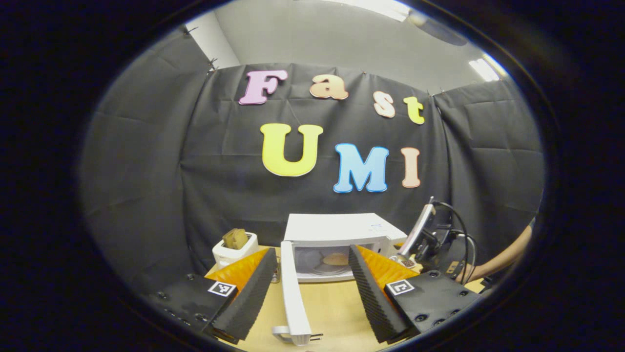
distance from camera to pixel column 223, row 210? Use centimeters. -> 73.9 centimeters or so.
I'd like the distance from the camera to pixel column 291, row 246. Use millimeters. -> It's 401 millimeters away.
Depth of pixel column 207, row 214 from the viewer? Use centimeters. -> Close to 71.3 centimeters.
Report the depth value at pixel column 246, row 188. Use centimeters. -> Around 77.1 centimeters.
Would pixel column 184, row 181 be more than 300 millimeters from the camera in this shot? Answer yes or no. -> yes
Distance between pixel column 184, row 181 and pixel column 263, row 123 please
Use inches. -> They're about 23.4 inches apart.
